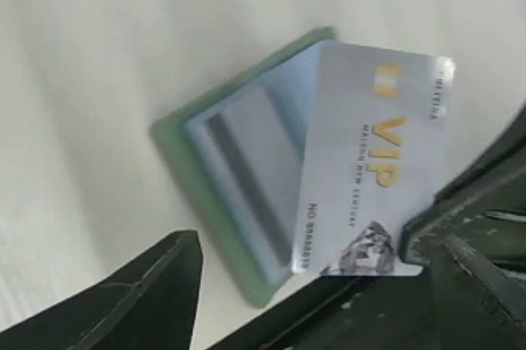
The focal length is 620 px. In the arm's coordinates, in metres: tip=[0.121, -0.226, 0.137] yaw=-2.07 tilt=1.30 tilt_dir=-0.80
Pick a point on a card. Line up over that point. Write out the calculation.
Card: at (379, 115)
Where the gripper would land: (62, 292)
Offset right in the image ≈ 0.056 m
Offset up in the image ≈ 0.057 m
Image right, in the arm's axes = (cos(yaw), sin(yaw)) = (cos(-2.07), sin(-2.07)) = (-0.479, -0.878)
Image up, in the arm's axes = (-sin(yaw), cos(yaw)) = (0.878, -0.479)
Move = offset right * image right + offset up * image up = 0.056 * (-0.479, -0.878) + 0.057 * (0.878, -0.479) = (0.023, -0.076) m
Target = tip + move = (0.121, -0.226) + (0.023, -0.076) = (0.144, -0.302) m
Distance to move = sqrt(0.023^2 + (-0.076)^2) = 0.079 m
Lined up before moving (within 0.02 m)? 0.079 >= 0.02, so no
